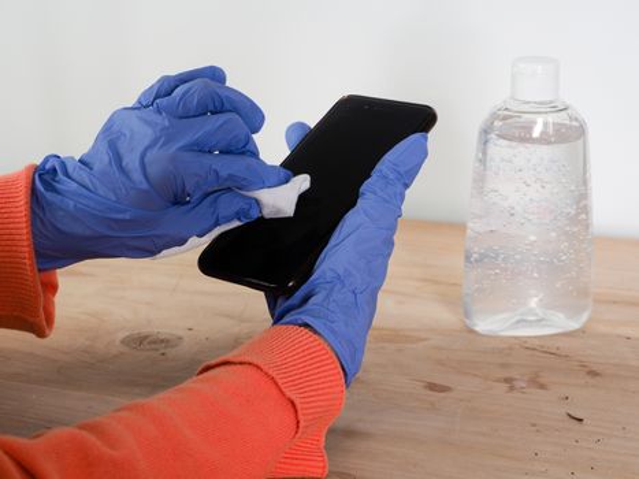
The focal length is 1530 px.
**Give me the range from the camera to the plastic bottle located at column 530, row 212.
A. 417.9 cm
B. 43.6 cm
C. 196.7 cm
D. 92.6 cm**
D

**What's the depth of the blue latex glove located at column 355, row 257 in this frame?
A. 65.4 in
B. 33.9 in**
B

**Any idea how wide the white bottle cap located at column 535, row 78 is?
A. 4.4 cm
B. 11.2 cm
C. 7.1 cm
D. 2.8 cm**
D

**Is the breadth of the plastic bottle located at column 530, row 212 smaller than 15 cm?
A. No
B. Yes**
B

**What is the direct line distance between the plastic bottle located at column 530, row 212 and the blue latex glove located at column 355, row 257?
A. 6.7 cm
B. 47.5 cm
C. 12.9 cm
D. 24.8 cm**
C

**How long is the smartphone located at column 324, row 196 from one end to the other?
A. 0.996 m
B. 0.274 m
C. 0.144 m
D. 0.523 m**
C

